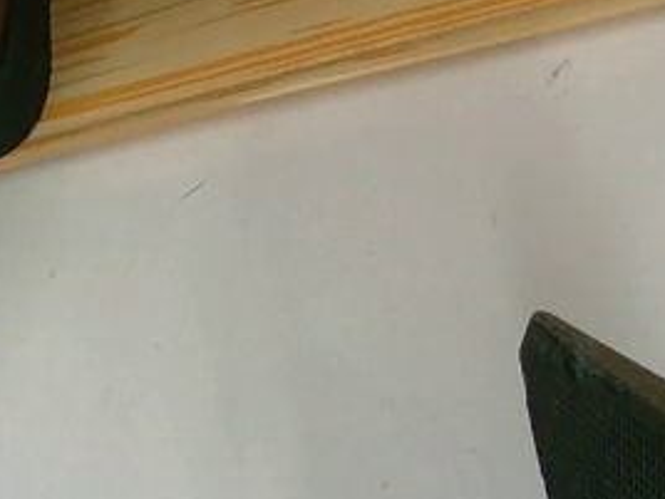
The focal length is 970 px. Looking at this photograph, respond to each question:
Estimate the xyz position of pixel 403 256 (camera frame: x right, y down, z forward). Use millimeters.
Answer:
(23, 2, 326)

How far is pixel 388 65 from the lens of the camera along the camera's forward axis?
0.33 m

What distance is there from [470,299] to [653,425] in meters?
0.21

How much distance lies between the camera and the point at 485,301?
12.33 inches

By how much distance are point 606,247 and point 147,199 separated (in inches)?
6.47

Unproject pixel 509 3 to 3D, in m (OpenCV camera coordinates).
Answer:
(0.059, -0.083, 0.329)

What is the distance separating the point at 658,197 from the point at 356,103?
10.8 cm

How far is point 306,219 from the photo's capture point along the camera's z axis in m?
0.34

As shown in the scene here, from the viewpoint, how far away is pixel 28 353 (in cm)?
35.3

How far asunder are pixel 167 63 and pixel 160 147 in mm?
32

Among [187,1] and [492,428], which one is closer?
[492,428]

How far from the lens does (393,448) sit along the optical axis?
30.6 cm

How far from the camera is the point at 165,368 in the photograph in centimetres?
33.6

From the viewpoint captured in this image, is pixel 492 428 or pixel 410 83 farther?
pixel 410 83

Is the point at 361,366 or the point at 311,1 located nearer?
the point at 361,366

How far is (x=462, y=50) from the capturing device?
1.134 ft

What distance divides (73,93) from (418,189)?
0.463ft

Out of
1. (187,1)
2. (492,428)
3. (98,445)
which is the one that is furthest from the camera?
(187,1)

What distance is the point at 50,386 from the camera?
0.35 meters

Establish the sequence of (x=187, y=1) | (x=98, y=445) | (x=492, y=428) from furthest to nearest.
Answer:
(x=187, y=1) → (x=98, y=445) → (x=492, y=428)

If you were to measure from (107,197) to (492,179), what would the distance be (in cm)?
14.5

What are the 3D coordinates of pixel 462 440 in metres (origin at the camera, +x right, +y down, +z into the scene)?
(0.039, 0.057, 0.301)

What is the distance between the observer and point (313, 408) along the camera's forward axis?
317 mm
